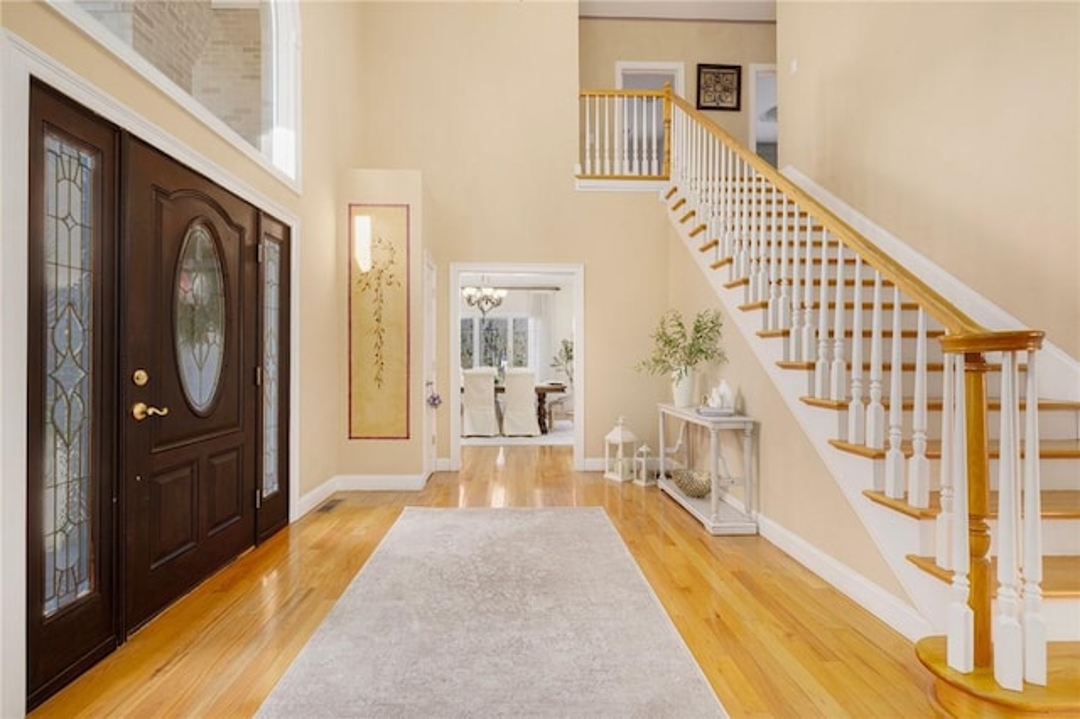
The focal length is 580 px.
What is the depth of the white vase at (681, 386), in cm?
458.2
